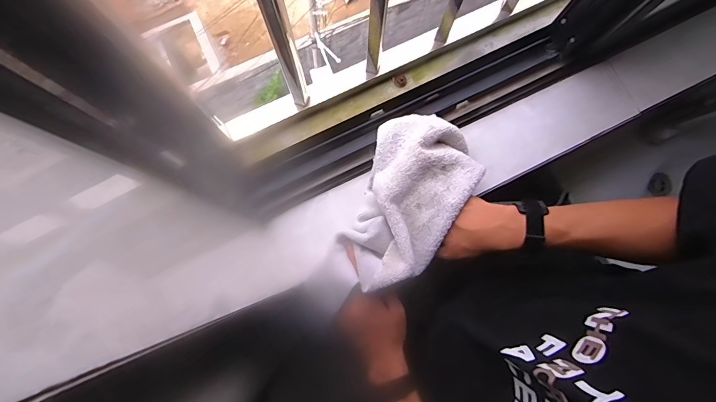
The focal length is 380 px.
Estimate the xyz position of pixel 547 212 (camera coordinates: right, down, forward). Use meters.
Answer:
(0.225, 0.014, 0.449)

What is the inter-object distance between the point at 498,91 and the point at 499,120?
0.05 metres

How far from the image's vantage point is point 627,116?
1.922ft

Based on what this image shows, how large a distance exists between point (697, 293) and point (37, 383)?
1.215 feet

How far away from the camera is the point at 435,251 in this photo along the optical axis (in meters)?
0.48

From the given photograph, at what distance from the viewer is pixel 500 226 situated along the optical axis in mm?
452

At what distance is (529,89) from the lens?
592 mm

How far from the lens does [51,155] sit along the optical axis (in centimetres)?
15.3

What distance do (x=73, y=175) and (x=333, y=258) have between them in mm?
369

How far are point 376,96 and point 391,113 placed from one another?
0.155 feet

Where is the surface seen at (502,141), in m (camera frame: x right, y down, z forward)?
(0.220, -0.090, 0.577)

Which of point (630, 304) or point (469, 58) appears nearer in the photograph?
point (630, 304)

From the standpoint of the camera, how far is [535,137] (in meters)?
0.58

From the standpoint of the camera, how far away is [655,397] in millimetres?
244

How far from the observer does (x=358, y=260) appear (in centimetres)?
50.2

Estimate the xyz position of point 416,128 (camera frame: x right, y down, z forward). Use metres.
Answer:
(0.079, -0.098, 0.512)

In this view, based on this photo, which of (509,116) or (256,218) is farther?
(509,116)

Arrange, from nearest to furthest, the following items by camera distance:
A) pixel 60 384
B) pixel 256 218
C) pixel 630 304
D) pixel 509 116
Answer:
pixel 60 384 < pixel 630 304 < pixel 256 218 < pixel 509 116

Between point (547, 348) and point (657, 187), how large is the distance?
779 mm

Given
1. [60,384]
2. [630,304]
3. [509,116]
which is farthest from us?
[509,116]

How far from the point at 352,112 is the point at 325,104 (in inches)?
1.78

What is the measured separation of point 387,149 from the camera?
1.694 ft

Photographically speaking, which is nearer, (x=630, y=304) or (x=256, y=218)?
(x=630, y=304)
